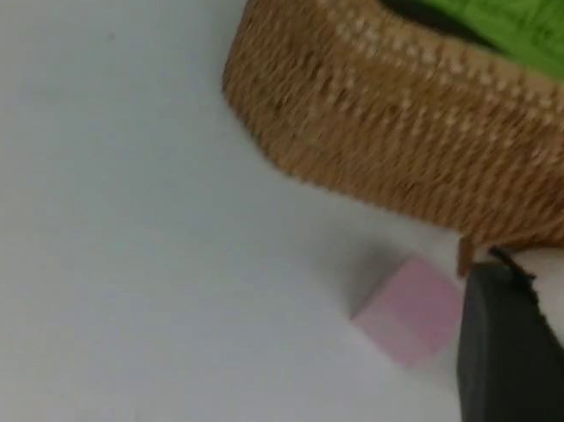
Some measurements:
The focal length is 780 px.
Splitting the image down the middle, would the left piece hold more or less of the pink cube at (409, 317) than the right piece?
less

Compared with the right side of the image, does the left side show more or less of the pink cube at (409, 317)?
less

